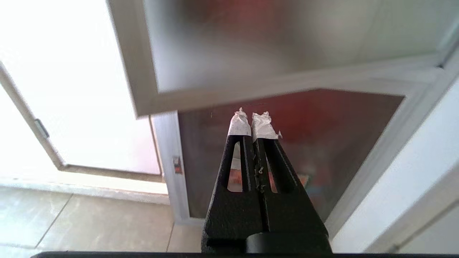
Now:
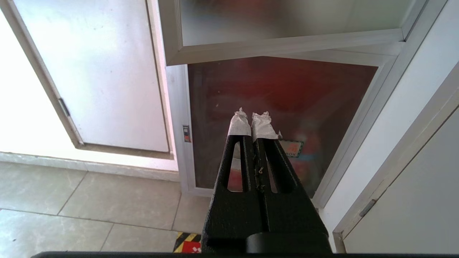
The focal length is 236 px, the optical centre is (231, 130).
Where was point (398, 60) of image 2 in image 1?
[431, 88]
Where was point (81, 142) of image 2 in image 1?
[64, 163]
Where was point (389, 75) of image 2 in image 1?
[419, 105]
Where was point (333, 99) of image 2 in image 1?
[348, 131]
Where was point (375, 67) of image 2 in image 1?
[402, 96]
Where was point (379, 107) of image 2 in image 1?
[402, 140]
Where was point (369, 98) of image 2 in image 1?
[392, 130]
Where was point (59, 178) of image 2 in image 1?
[41, 202]
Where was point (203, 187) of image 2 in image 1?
[198, 216]
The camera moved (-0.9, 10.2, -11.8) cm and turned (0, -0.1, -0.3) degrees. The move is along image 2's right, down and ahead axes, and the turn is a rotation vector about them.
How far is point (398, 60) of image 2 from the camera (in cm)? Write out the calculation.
Match in image 1: (431, 88)
Lens distortion: small
Without the rotation = (431, 88) rotated by (0, 0.1, 0.3) degrees = (432, 89)
Parallax in x = 432 - 398 = 34 px
Pixels from centre = 432 - 231 = 201 px
Depth = (focal length * move right - pixels from centre * move ahead) / parallax = (236 * (-0.9) - 201 * (-11.8)) / 34 = (-212.4 - (-2371.8)) / 34 = 2159.4 / 34 = 63.5 cm
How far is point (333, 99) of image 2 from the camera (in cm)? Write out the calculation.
Match in image 1: (348, 131)
Lens distortion: small
Without the rotation = (348, 131) rotated by (0, 0.1, 0.3) degrees = (349, 132)
Parallax in y = 132 - 99 = 33 px
Pixels from centre = 132 - 130 = 2 px
Depth = (focal length * move down - pixels from centre * move ahead) / parallax = (236 * 10.2 - 2 * (-11.8)) / 33 = (2407.2 - (-23.6)) / 33 = 2430.8 / 33 = 73.7 cm
